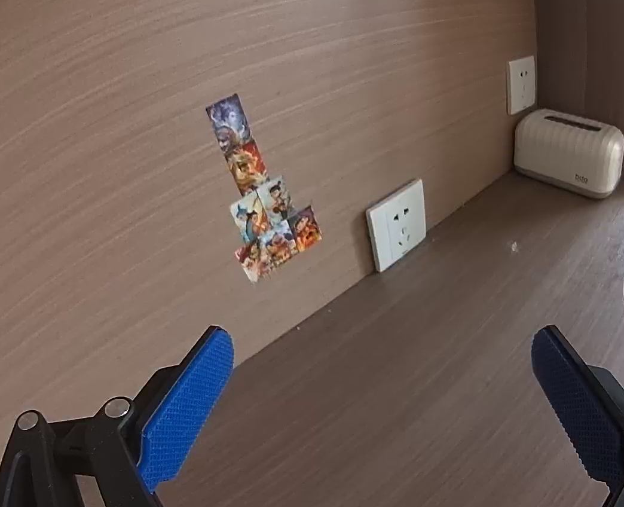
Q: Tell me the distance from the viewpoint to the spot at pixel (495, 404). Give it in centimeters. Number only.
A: 25.6
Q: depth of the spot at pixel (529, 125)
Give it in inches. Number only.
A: 17.7
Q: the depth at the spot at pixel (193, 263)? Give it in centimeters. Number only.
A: 29.4
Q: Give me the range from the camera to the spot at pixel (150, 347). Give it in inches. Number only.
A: 11.7
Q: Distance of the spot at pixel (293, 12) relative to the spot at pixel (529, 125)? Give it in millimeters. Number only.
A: 394
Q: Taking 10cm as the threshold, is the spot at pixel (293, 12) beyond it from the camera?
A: yes
